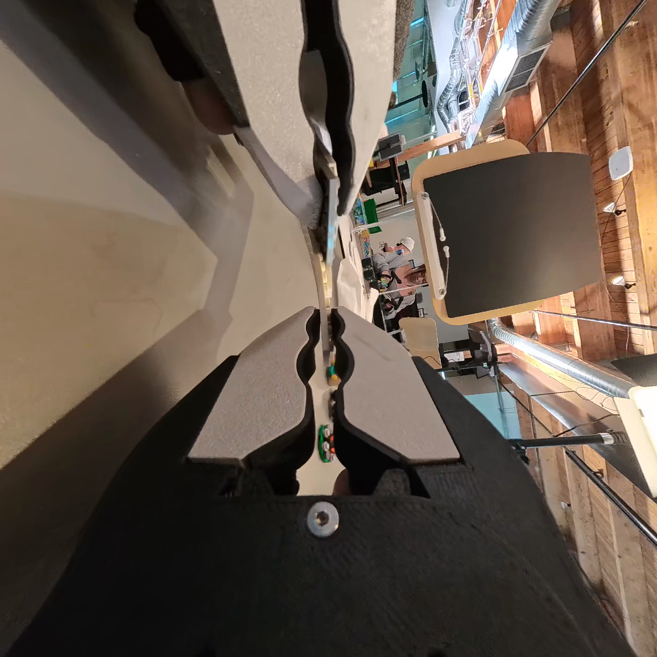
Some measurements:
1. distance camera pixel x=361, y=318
About 11.8 centimetres
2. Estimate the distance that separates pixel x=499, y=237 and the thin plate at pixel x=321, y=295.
About 56.9 centimetres
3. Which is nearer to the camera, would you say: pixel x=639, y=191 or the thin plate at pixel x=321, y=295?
The thin plate at pixel x=321, y=295
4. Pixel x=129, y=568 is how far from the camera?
About 4.4 centimetres
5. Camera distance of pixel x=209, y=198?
About 15.9 centimetres
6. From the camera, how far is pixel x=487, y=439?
About 6.8 centimetres
